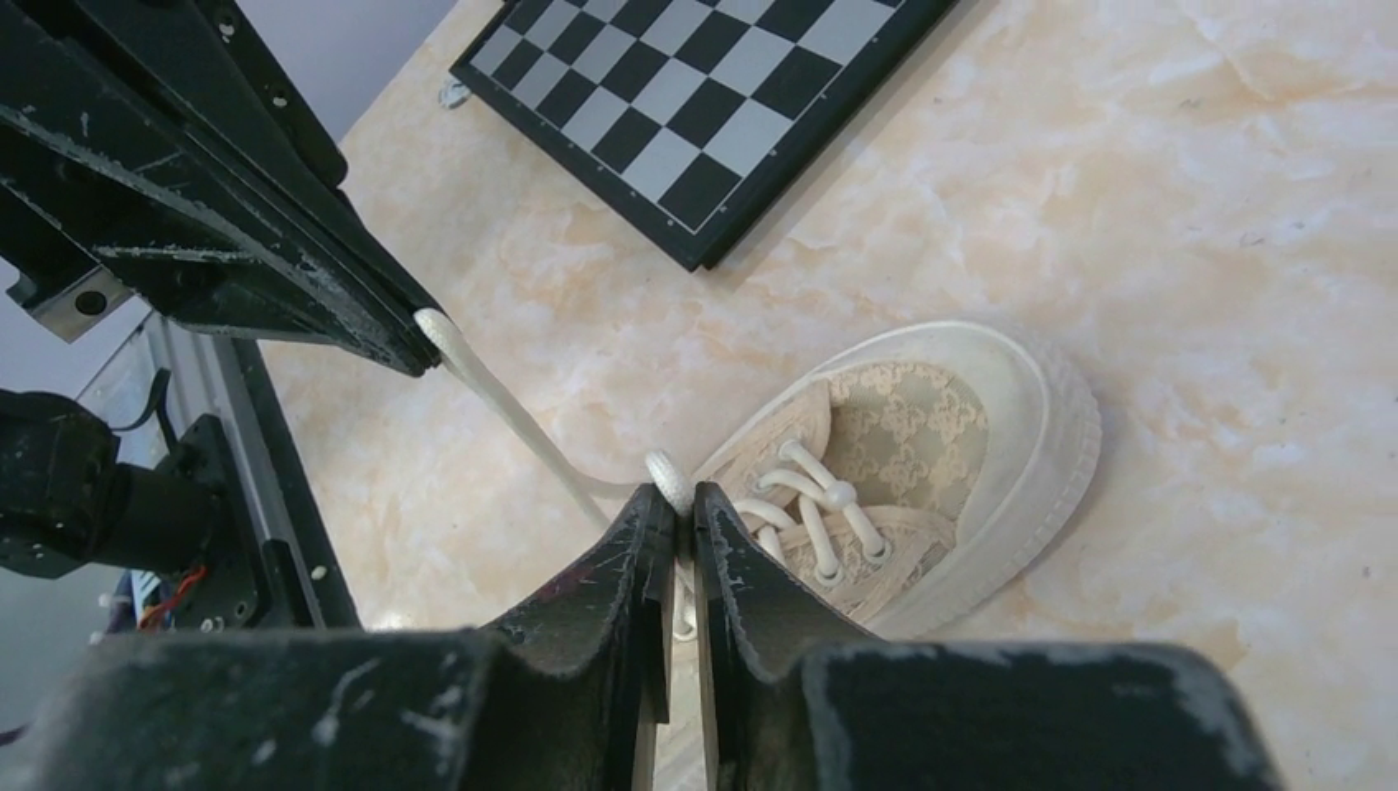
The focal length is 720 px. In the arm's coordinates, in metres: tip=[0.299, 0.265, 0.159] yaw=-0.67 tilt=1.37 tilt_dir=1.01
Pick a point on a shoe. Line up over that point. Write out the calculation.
Shoe: pixel (905, 477)
Where the gripper would land: (863, 616)
Gap right in the image ≈ 0.028 m
Gap up in the image ≈ 0.037 m
Image right, in the arm's axes = (cos(yaw), sin(yaw)) = (cos(-0.67), sin(-0.67)) = (0.784, -0.621)
Image up, in the arm's axes = (-sin(yaw), cos(yaw)) = (0.621, 0.784)
Move = gap right · image right + gap up · image up = 0.028 · (0.784, -0.621) + 0.037 · (0.621, 0.784) = (0.045, 0.012) m
Goal = tip + move = (0.299, 0.265) + (0.045, 0.012) = (0.344, 0.277) m
Distance to move = √(0.045² + 0.012²) = 0.047 m
Lined up to begin with (within 0.02 m)? 0.047 ≥ 0.02, so no
